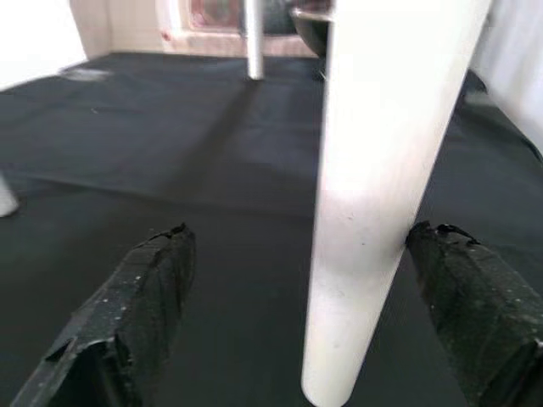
**Estimate the distance between the camera and the spot at pixel (x=74, y=167). (in cm) Digits only.**
38.4

**Tell me the distance from the viewpoint to the spot at pixel (x=313, y=309). (in cm) Digits only.**
13.0

**Now determine: the spot at pixel (x=341, y=261) or the spot at pixel (x=254, y=87), which is farther from the camera?**
spot at pixel (x=254, y=87)

**Answer this for the image: the spot at pixel (x=150, y=171) closer to the camera than the spot at pixel (x=347, y=213)? True or false?**
false

